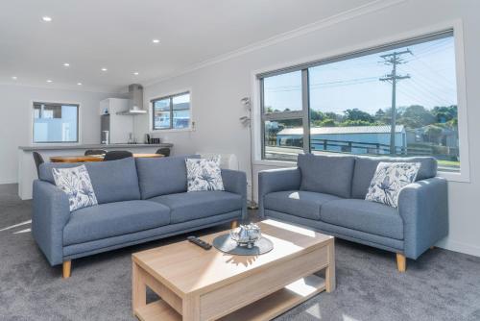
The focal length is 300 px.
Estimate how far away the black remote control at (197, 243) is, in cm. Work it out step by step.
Edges: (188, 236), (211, 248)
Actual size across the line of sight ≈ 16.3 cm
Apparent size = √((211 − 188)² + (248 − 236)²) = 26 px
Distance = focal length × actual size / apparent size = 300 × 16.3 / 26 = 188.1 cm
